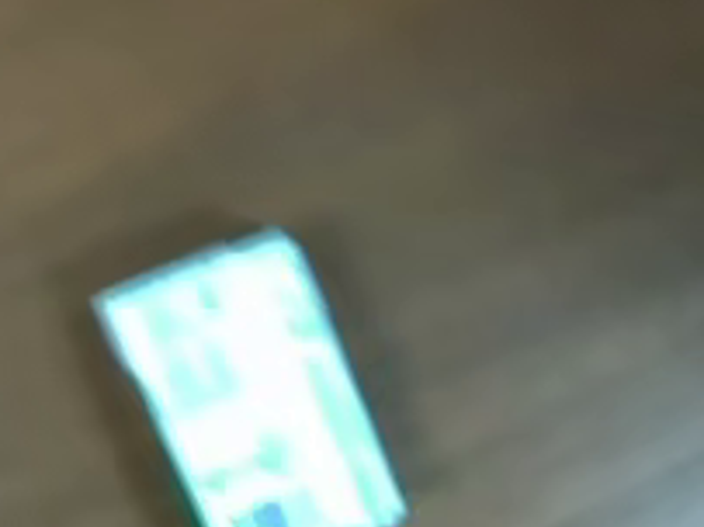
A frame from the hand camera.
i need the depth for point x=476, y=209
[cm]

Close to 36.1 centimeters.

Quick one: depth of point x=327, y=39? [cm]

35.3 centimeters, roughly.

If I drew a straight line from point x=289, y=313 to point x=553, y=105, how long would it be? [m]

About 0.108 meters apart.

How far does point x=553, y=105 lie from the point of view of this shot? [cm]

About 36.7 centimeters.

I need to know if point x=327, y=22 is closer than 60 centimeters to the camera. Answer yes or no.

Yes.

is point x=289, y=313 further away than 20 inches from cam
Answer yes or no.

No.

